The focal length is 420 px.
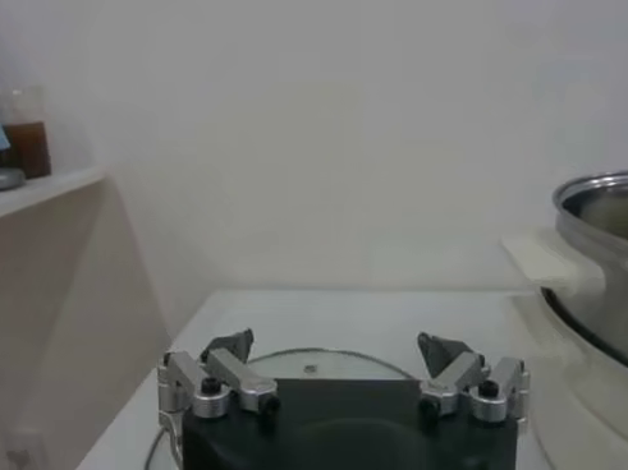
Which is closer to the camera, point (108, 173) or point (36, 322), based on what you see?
point (108, 173)

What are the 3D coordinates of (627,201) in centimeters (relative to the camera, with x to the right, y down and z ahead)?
(28.7, -3.1, 37.6)

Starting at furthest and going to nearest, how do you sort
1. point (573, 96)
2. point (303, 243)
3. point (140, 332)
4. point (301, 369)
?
1. point (140, 332)
2. point (303, 243)
3. point (573, 96)
4. point (301, 369)

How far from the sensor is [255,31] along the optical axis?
1.908 feet

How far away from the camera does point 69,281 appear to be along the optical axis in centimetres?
76.3

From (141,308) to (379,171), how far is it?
484 mm

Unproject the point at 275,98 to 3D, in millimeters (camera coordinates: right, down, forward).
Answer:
(-55, -195, 605)

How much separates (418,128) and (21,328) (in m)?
0.819

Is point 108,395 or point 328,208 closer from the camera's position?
point 328,208

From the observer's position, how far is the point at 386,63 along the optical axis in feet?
1.856

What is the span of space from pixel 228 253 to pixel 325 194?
0.628 feet

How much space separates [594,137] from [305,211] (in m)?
0.410

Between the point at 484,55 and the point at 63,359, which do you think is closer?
the point at 484,55

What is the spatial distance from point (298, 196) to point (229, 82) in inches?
7.56

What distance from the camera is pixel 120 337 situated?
78.4 cm

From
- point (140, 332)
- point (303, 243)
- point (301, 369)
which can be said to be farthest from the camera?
point (140, 332)

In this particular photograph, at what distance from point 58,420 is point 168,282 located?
0.443m

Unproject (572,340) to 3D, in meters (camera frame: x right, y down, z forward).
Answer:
(0.175, 0.071, 0.279)

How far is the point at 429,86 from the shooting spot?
56.5 cm

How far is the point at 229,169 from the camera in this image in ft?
2.132

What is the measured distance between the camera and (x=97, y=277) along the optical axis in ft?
2.463

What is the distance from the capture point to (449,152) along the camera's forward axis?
587mm

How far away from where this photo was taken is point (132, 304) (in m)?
0.757
